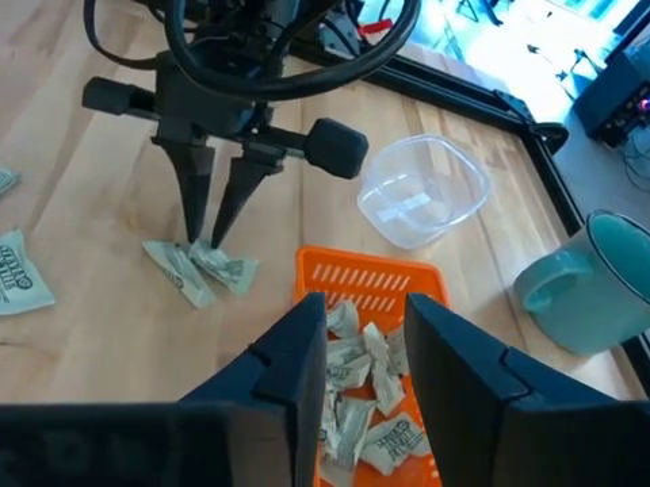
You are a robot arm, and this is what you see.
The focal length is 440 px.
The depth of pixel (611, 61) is 316.8 centimetres.
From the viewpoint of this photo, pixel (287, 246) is 36.2 centimetres away.
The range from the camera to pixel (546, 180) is 59.5 centimetres.
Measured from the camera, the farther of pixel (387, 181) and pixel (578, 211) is pixel (578, 211).
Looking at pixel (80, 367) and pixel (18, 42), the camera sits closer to pixel (80, 367).
